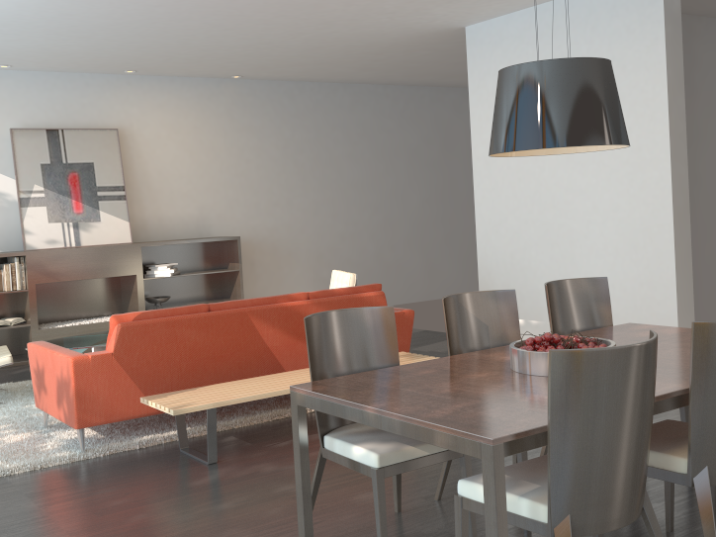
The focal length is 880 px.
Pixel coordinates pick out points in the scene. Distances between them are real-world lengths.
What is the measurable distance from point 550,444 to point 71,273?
753 cm

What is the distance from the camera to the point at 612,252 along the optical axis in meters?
7.44

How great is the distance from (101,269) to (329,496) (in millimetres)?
5811

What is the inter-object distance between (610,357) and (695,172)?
22.6ft

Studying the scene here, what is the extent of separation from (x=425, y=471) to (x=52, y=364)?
8.00 ft

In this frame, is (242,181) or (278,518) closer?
(278,518)

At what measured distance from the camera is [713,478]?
310cm

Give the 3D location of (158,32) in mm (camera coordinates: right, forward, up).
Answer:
(-1841, 7989, 2184)

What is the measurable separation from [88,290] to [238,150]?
2815 millimetres

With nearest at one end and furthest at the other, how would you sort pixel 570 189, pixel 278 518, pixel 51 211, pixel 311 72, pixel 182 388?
pixel 278 518, pixel 182 388, pixel 570 189, pixel 51 211, pixel 311 72

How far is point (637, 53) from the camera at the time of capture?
7055 mm

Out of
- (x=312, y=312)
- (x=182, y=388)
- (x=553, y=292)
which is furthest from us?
(x=312, y=312)

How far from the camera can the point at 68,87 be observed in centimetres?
983

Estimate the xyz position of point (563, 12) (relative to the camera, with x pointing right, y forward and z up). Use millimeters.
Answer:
(1789, 7629, 2235)

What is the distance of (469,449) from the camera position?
2709 mm

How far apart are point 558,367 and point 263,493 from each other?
7.55ft

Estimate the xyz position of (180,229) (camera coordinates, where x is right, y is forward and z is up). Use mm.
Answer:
(-2173, 10669, 473)

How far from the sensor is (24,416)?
20.8 ft

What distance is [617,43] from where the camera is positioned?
23.6 feet

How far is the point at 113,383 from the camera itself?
532cm

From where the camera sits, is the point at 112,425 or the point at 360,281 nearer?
the point at 112,425

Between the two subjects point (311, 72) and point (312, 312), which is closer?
point (312, 312)

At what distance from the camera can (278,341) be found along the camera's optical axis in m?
5.96
